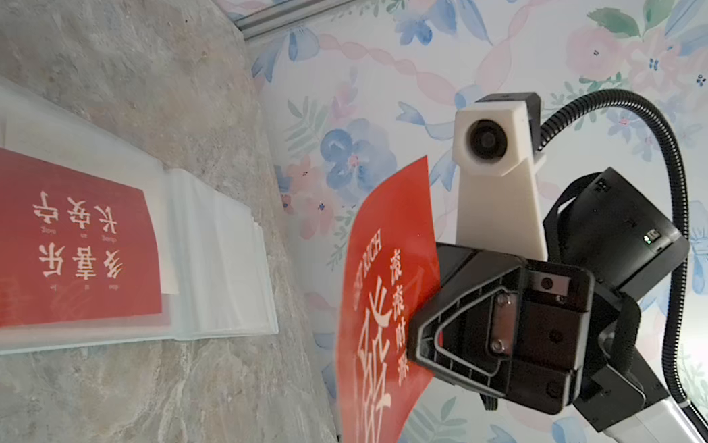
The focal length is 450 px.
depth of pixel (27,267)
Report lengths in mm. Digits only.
240
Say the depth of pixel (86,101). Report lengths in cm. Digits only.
35.2
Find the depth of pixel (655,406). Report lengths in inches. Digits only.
13.0
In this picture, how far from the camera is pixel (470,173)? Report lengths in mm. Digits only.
245
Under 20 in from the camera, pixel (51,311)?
Yes.
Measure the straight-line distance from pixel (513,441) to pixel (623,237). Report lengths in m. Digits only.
0.626
